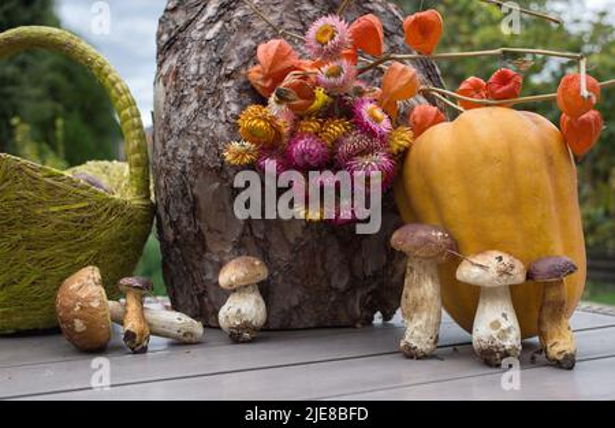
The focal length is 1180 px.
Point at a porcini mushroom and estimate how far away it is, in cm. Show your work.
Location: (97, 313)
Endpoints: (56, 304), (202, 334)
Size in the image = sqrt((202 - 56)**2 + (334 - 304)**2) = 149 px
Real size ~ 14.6 cm
Depth = focal length * real size / size in the image = 1180 * 14.6 / 149 = 115.6 cm
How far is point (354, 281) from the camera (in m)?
1.266
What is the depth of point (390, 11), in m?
1.324
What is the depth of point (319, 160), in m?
1.148
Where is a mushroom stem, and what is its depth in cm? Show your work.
Location: (421, 308)
Endpoints: (417, 358), (422, 260)
Size in the image = sqrt((422 - 417)**2 + (358 - 260)**2) = 98 px
Real size ~ 9.3 cm
Depth = focal length * real size / size in the image = 1180 * 9.3 / 98 = 112.0 cm
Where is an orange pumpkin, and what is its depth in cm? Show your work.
Location: (496, 200)
Endpoints: (455, 121), (567, 312)
Size in the image = sqrt((567 - 455)**2 + (312 - 121)**2) = 221 px
Real size ~ 20.9 cm
Depth = focal length * real size / size in the image = 1180 * 20.9 / 221 = 111.6 cm
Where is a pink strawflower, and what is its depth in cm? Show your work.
Location: (357, 146)
Endpoints: (335, 155), (381, 141)
Size in the image = sqrt((381 - 335)**2 + (155 - 141)**2) = 48 px
Real size ~ 4.7 cm
Depth = focal length * real size / size in the image = 1180 * 4.7 / 48 = 115.5 cm
